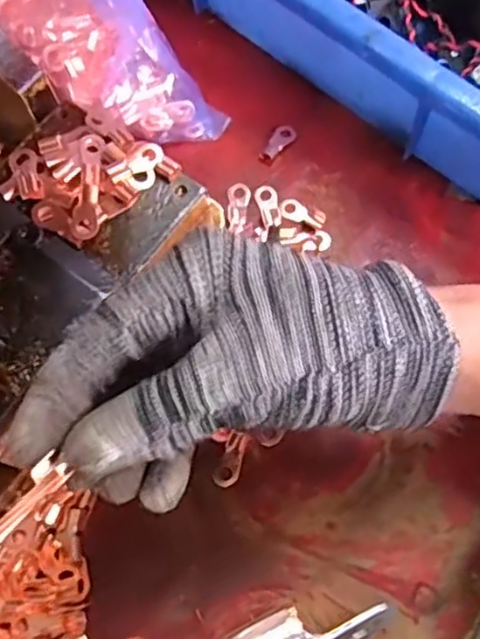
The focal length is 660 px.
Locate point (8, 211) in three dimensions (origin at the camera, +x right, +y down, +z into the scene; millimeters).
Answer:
(-95, -44, 271)

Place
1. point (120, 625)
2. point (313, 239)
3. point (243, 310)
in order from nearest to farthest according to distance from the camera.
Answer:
point (243, 310)
point (120, 625)
point (313, 239)

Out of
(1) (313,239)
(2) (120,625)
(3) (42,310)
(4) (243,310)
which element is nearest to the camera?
(4) (243,310)

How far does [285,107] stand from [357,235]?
8.8cm

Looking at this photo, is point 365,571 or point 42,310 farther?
point 365,571

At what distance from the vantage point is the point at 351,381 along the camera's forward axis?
19.0cm

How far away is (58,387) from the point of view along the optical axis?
19.2cm

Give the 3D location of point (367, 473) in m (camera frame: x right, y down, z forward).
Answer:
(0.058, 0.070, 0.299)

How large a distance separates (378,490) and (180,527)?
90 millimetres

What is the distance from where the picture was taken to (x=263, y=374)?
18.6cm

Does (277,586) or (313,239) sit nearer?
(277,586)

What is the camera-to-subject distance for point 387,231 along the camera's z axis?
0.337m

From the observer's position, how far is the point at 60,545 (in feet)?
0.947

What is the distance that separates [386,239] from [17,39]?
0.211m

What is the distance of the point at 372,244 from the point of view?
0.335 meters

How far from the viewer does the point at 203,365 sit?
190 mm

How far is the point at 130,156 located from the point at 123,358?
0.116 metres

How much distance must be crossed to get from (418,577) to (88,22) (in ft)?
1.015

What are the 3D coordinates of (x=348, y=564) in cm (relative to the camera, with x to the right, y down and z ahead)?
(4.7, 10.6, 28.7)

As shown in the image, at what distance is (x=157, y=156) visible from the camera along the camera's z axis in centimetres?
28.3

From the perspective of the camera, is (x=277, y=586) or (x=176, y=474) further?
(x=277, y=586)

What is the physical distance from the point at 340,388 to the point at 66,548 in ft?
0.537

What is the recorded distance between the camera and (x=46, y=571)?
28.3cm
